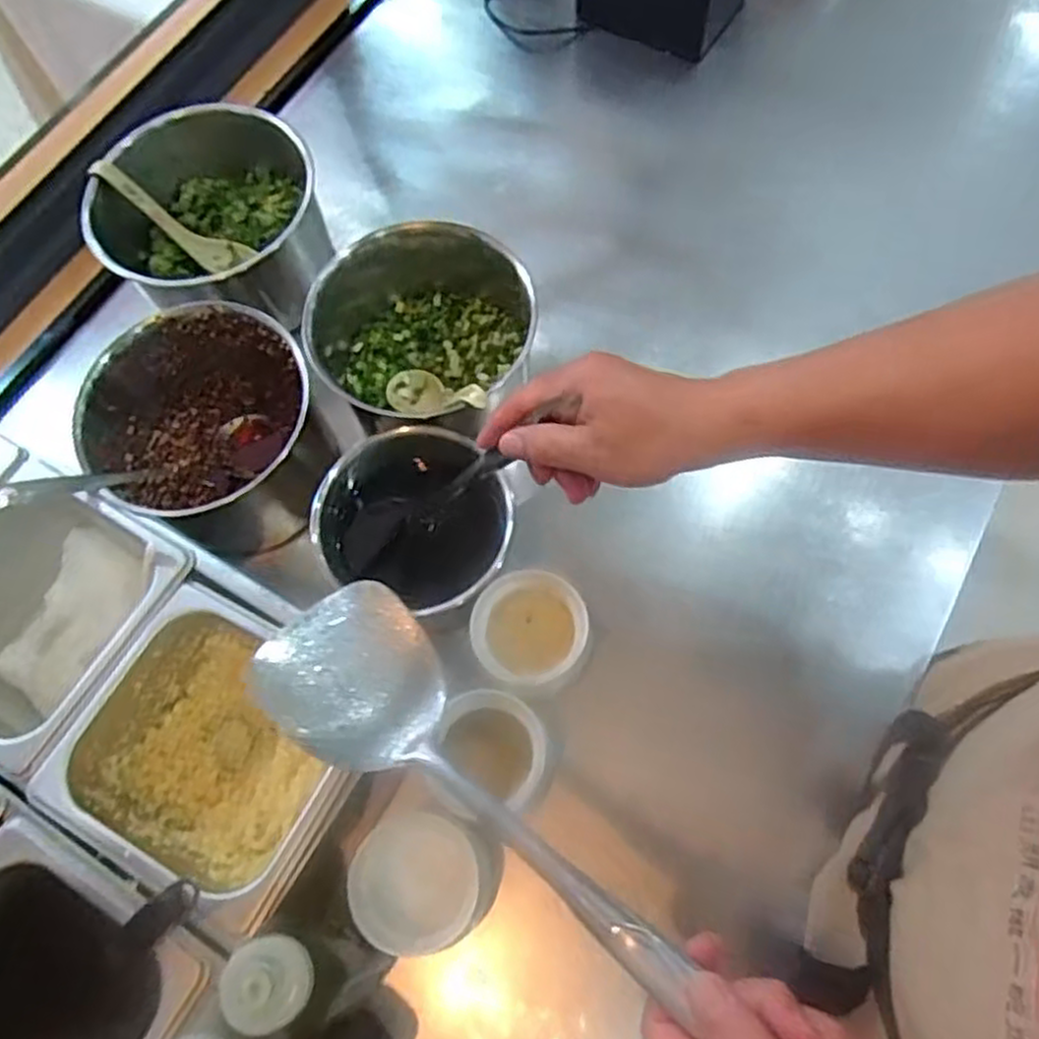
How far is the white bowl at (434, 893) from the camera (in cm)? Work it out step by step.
Edge pixels: (345, 884), (499, 884)
Real size ~ 10.2 cm
Size in the image = 499 - 345 = 154 px
Focal length ~ 780 px
Distance from the camera = focal length * real size / size in the image = 780 * 10.2 / 154 = 51.7 cm
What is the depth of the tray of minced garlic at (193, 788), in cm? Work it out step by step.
Edge pixels: (274, 626), (107, 859)
Real size ~ 18.9 cm
Size in the image = sqrt((274 - 107)**2 + (859 - 626)**2) = 287 px
Distance from the camera = focal length * real size / size in the image = 780 * 18.9 / 287 = 51.4 cm
